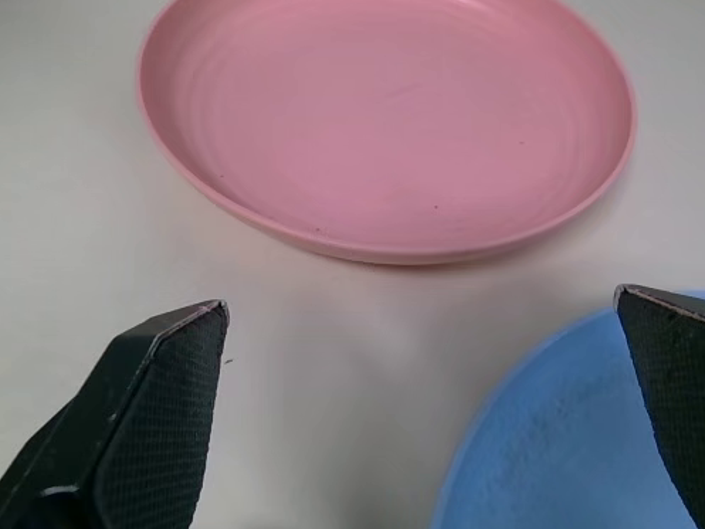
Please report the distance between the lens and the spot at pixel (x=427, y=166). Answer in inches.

It's 8.9 in away.

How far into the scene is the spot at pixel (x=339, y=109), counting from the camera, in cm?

The depth is 24.2 cm.

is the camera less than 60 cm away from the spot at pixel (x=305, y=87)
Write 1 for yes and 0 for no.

1

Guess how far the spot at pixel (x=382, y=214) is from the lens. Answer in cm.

It's about 20.9 cm away.

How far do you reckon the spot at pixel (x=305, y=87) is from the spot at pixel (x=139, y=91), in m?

Roughly 0.074 m.

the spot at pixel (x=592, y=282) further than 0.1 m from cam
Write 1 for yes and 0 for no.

1

